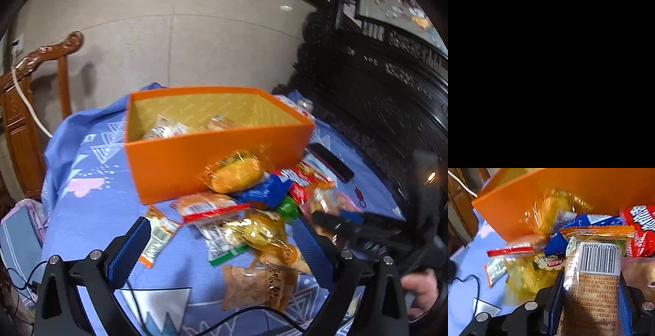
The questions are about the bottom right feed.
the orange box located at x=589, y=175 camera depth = 19.3 cm
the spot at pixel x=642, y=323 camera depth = 6.6 cm
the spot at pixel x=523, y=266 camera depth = 19.2 cm
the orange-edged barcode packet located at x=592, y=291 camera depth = 10.1 cm
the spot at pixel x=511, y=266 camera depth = 20.2 cm
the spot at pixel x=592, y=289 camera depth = 10.2 cm
